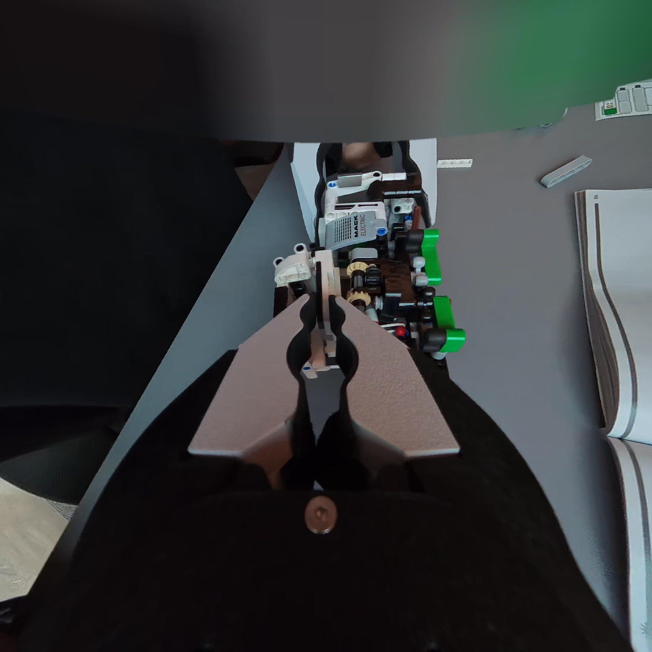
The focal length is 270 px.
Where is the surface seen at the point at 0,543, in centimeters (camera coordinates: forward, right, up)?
(106.0, -126.2, -84.1)

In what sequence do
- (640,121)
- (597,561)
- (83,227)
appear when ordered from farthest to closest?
1. (640,121)
2. (83,227)
3. (597,561)

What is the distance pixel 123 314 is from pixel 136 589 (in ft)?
0.85

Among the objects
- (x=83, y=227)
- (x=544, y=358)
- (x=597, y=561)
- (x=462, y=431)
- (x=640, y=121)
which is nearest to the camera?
(x=462, y=431)

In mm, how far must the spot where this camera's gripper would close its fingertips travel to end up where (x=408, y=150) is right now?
129

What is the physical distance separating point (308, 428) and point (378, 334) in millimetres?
130

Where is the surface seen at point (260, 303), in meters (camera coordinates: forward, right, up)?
(0.270, -0.064, 0.022)

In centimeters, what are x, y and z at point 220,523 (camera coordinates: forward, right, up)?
(4.8, -1.9, -3.5)

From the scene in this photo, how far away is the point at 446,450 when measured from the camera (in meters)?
0.06

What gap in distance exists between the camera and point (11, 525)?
42.52 inches

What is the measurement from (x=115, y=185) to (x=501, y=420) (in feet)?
1.09

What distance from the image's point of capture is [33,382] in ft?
0.68

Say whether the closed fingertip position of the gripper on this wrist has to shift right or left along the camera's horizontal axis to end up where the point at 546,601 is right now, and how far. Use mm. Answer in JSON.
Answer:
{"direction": "right", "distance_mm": 33}

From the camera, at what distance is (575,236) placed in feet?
0.69

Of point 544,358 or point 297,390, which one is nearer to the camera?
point 297,390

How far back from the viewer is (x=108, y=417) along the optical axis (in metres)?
0.30

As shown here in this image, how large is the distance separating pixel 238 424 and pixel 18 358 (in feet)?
0.77

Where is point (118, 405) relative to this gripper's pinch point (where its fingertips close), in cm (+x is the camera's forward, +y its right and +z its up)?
(12.5, -21.0, -9.5)

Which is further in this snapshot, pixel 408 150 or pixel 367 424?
pixel 408 150

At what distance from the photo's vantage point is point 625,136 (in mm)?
234

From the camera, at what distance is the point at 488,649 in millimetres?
36

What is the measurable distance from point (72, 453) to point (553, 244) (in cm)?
52.1

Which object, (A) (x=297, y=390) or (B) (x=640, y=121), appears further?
(B) (x=640, y=121)

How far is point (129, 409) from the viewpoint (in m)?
0.29

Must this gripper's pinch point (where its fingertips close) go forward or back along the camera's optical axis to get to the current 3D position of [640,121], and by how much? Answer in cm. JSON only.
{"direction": "forward", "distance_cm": 8.3}

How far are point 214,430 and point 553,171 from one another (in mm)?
327

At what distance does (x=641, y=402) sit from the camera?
0.475 feet
